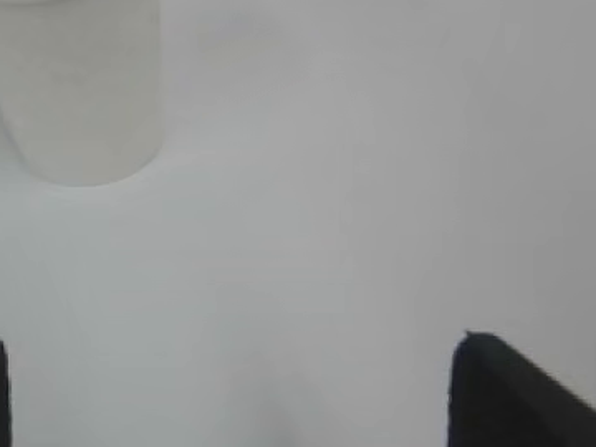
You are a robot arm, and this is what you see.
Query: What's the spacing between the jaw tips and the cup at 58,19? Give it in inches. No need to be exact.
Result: 6 in
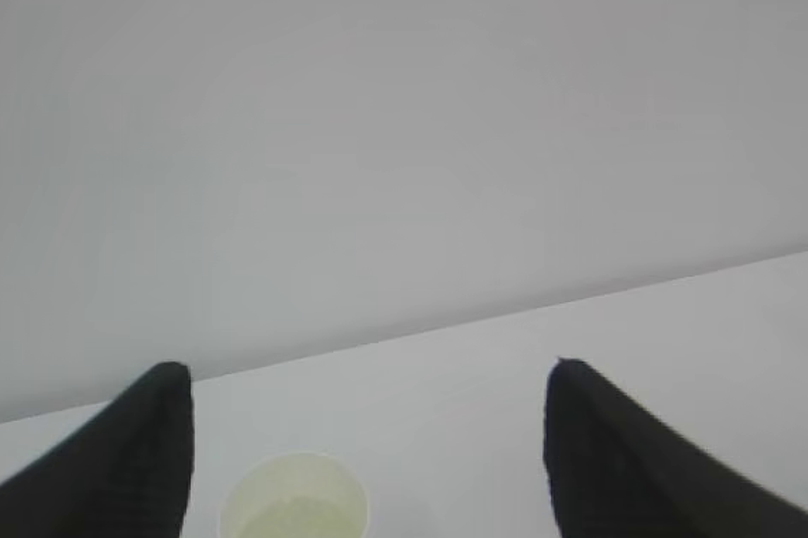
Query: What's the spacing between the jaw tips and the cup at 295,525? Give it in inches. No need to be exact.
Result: 10 in
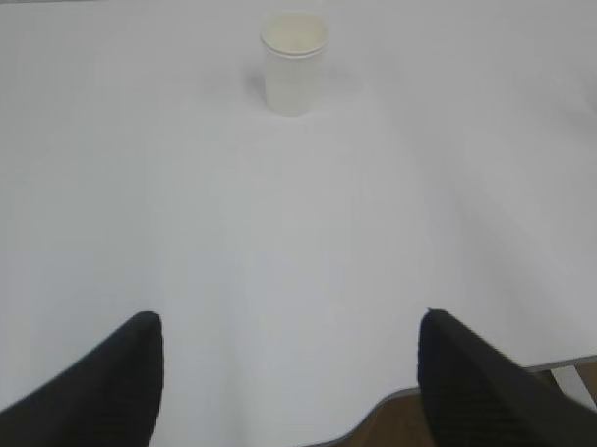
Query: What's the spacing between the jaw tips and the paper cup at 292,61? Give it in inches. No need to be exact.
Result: 16 in
